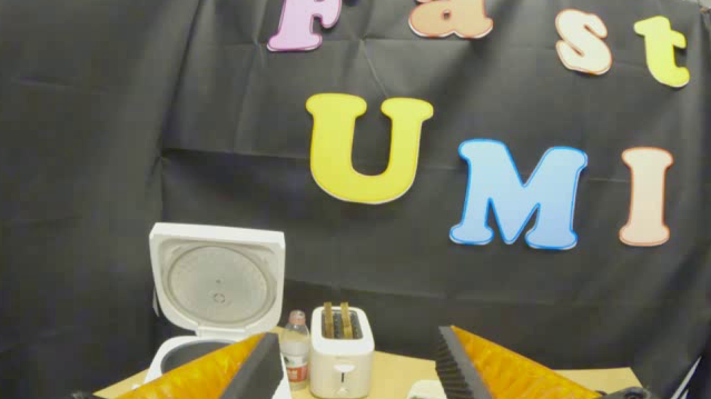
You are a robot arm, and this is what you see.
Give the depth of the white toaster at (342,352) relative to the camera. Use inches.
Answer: 26 inches.
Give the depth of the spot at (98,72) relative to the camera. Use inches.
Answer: 32 inches.
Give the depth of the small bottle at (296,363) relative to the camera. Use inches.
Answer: 27 inches.
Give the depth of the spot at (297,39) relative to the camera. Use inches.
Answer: 42 inches.
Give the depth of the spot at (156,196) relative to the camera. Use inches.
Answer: 44 inches.
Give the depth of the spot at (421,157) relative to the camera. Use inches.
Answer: 38 inches.
